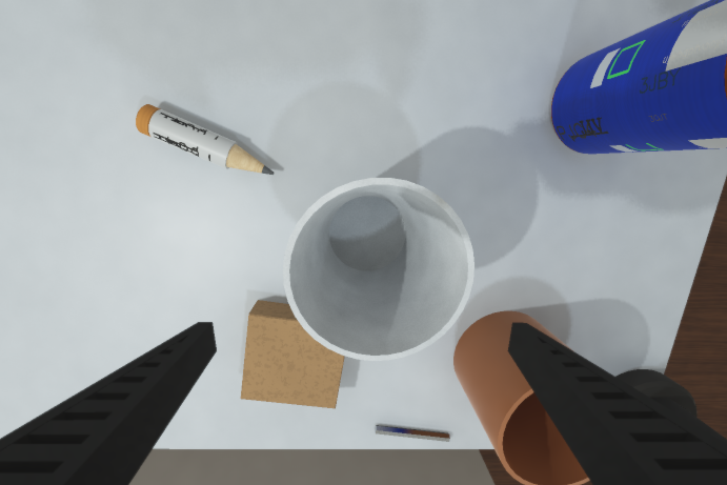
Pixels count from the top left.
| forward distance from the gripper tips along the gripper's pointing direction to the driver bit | 145 millimetres |
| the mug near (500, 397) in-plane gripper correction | right: 83 millimetres, down: 96 millimetres |
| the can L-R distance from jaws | right: 137 millimetres |
